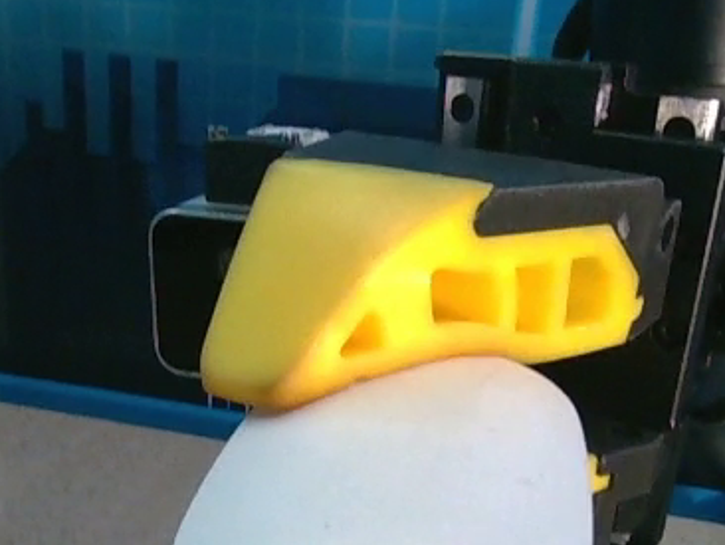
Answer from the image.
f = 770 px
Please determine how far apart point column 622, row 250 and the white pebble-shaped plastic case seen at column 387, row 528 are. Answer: ~6 cm
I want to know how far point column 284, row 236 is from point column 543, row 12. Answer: ~54 cm
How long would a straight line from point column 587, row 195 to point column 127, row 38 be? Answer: ~64 cm
